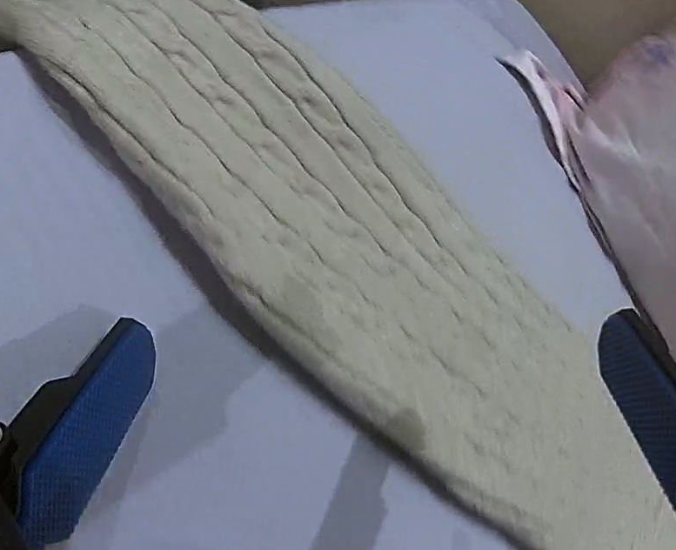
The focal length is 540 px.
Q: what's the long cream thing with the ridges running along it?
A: It looks like a piece of cable-knit fabric, probably a sweater sleeve.
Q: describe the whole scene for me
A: A strip of cream knit fabric runs diagonally across a pale, smooth surface, from the upper left to the lower right. Two blue-padded gripper fingers reach in from the left and right edges, casting shadows. Some shiny pinkish material sits at the right edge, with a bit of brown background at the top.
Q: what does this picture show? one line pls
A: A gripper with blue finger pads is held over a cream cable-knit textile lying on a pale surface, with pinkish material off to the right.
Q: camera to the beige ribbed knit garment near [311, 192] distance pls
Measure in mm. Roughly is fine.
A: In this image, the depth of the beige ribbed knit garment near [311, 192] is roughly 155mm.
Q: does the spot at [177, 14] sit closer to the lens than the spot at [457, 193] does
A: Yes
